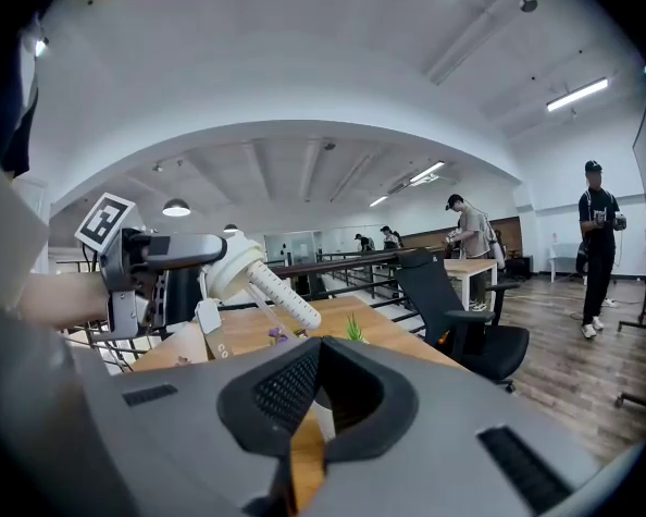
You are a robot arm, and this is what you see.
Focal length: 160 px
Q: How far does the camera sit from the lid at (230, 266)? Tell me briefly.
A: The range from the camera to the lid at (230, 266) is 15.9 centimetres.
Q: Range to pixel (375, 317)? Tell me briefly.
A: Pixel (375, 317) is at a depth of 69.7 centimetres.
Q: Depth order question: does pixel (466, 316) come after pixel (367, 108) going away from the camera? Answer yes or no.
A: No.
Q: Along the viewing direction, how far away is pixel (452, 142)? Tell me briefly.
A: Pixel (452, 142) appears at a camera distance of 143.8 centimetres.
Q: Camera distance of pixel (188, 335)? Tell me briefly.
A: The z-distance from the camera to pixel (188, 335) is 57.7 centimetres.
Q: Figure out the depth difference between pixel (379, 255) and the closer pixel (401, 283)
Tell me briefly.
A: The distance from the camera to pixel (379, 255) exceeds that to pixel (401, 283) by 23.2 centimetres.
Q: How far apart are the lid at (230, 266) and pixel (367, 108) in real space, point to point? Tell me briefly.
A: distance from the lid at (230, 266) to pixel (367, 108) is roughly 180.6 centimetres
